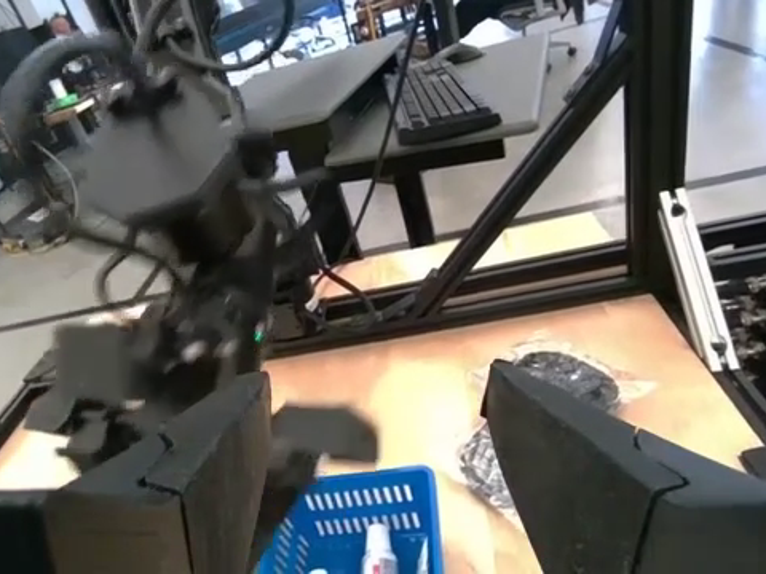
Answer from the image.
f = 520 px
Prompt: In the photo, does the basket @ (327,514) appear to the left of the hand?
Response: Yep

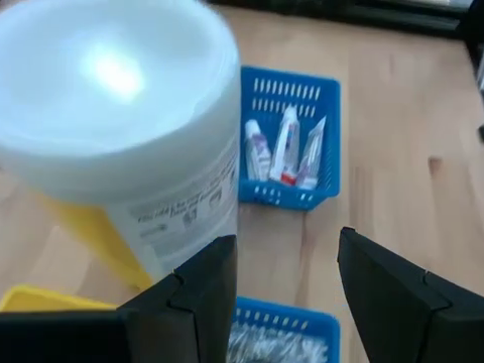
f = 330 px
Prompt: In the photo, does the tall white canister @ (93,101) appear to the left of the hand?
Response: Yep

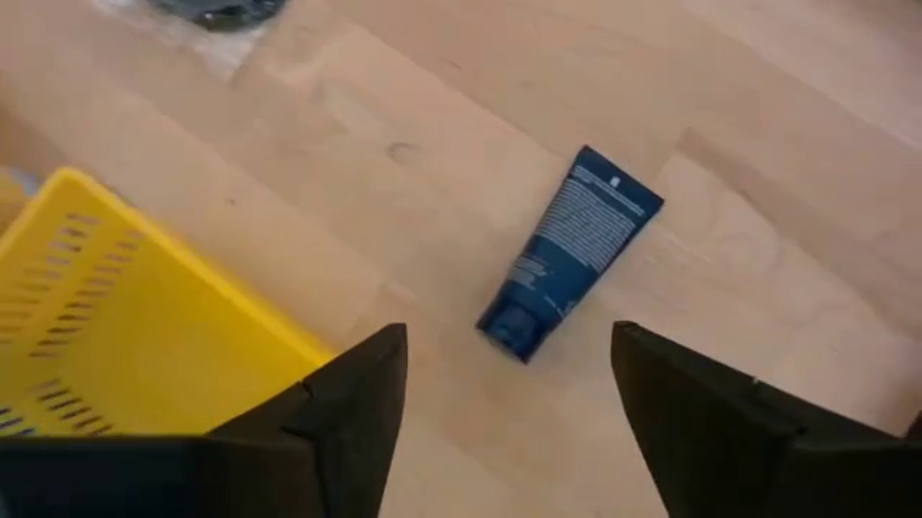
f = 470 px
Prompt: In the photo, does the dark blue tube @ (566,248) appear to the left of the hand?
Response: Nope

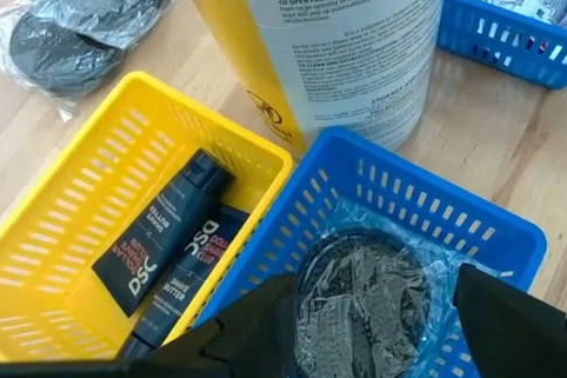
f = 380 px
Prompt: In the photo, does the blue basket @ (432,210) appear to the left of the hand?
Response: Nope

